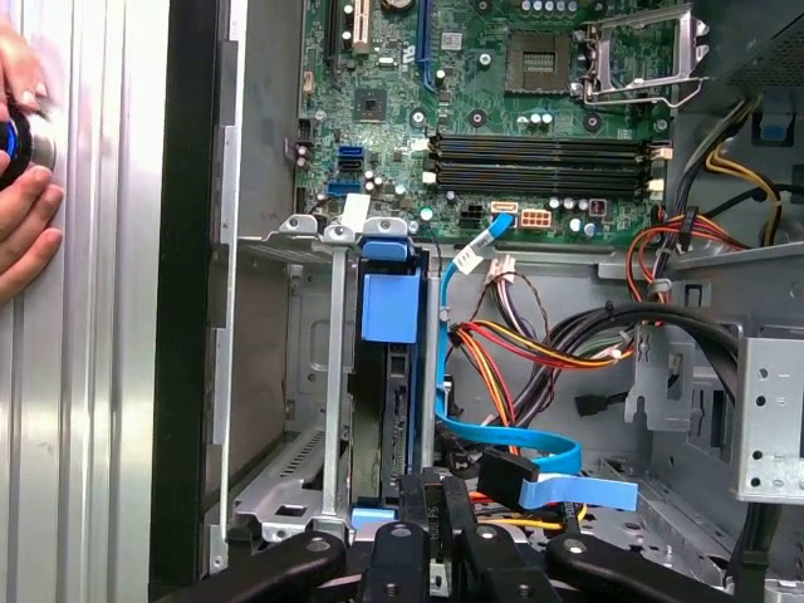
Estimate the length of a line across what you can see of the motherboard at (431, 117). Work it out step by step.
Real size ≈ 24.4 cm
Edge pixels: (299, 115), (670, 123)
Size in pixels = √((670 − 299)² + (123 − 115)²) = 371 px
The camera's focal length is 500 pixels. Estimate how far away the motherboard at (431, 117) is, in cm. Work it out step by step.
Depth = focal length × real size ÷ size in pixels = 500 × 24.4 ÷ 371 = 32.9 cm
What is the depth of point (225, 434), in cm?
18.8
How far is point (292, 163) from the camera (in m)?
0.334
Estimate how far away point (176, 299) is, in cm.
18.2
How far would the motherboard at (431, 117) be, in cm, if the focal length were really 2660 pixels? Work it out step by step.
Depth = focal length × real size ÷ size in pixels = 2660 × 24.4 ÷ 371 = 174.9 cm
